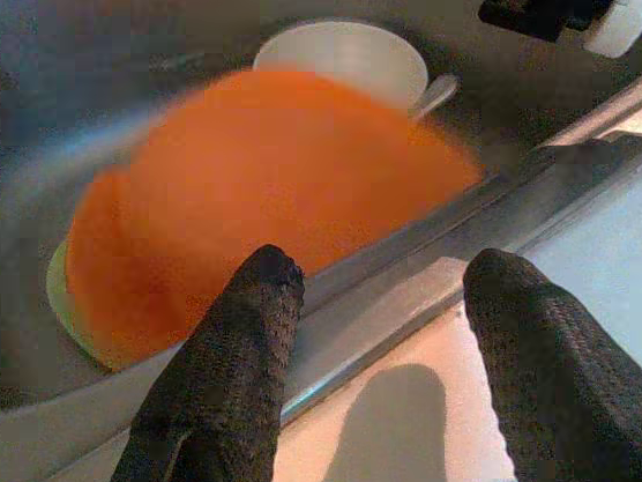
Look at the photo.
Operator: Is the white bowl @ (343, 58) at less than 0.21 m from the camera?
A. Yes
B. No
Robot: B. No
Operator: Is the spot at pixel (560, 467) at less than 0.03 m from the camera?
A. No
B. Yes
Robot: A. No
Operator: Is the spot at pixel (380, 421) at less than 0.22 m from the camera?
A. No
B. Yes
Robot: B. Yes
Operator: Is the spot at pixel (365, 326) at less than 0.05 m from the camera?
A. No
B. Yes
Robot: A. No
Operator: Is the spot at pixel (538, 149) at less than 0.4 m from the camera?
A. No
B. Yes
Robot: B. Yes
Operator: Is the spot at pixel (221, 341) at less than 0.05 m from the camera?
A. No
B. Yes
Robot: A. No
